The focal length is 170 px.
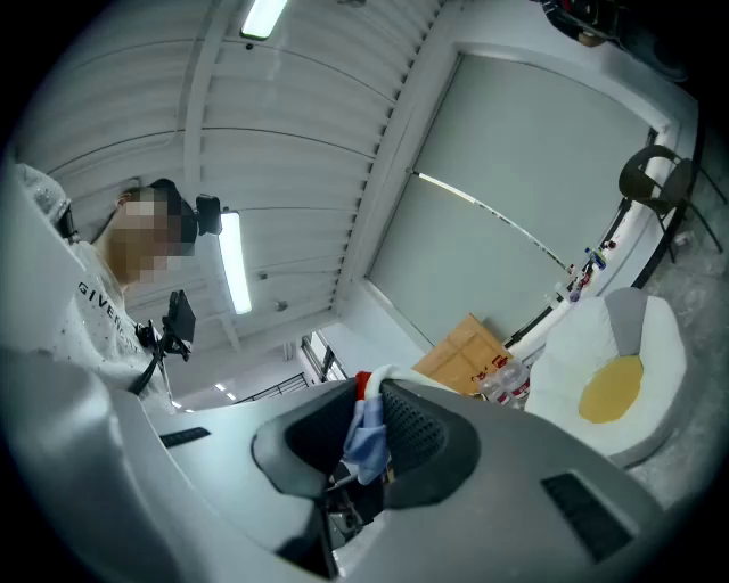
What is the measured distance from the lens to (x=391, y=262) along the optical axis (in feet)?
8.709

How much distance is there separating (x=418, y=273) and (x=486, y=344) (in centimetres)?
125.6

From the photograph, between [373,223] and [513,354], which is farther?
[373,223]

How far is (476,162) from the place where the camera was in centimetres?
139.5

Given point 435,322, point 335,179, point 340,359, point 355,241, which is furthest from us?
point 340,359

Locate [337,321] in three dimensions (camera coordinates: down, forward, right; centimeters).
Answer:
(62.9, 377.3, -64.7)

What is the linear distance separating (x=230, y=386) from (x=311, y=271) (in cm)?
680.4

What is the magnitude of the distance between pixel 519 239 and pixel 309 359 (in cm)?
763.7

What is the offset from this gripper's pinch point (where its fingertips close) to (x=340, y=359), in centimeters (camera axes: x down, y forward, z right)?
(168.8, 424.2, -69.8)

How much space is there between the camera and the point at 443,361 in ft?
6.587

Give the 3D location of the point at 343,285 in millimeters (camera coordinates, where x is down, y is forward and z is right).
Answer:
(-160, 3226, -441)

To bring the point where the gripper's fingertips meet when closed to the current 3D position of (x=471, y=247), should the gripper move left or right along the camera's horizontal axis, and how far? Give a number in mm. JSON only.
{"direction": "right", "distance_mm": 1191}

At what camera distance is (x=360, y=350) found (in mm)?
3477

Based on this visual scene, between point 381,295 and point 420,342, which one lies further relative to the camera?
point 381,295

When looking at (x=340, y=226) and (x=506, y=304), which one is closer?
(x=506, y=304)

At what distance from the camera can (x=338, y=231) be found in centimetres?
251.5

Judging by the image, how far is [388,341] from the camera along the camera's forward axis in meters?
2.770

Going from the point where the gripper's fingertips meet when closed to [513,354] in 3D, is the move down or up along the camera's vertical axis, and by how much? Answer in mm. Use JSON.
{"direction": "down", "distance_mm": 608}

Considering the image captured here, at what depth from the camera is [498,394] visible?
126.5 centimetres

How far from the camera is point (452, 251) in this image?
1910mm

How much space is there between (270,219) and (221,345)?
7.733ft

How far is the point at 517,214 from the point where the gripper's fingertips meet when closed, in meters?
2.089

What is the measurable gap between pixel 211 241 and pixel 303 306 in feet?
6.533

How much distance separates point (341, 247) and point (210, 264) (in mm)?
1887

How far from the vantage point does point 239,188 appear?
1292 mm

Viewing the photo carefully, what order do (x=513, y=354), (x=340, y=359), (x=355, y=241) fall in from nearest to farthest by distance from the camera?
(x=513, y=354), (x=355, y=241), (x=340, y=359)

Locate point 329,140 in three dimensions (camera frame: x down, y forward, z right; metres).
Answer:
(-1.681, 1.489, -0.404)
